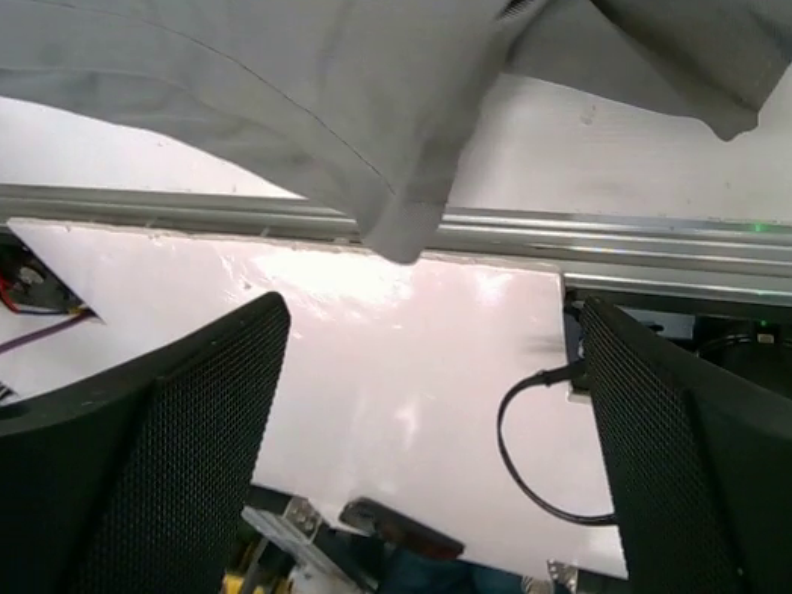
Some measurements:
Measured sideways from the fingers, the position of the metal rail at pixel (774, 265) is 15.2 centimeters to the right.
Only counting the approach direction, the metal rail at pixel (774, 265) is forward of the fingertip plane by 8.2 centimeters.
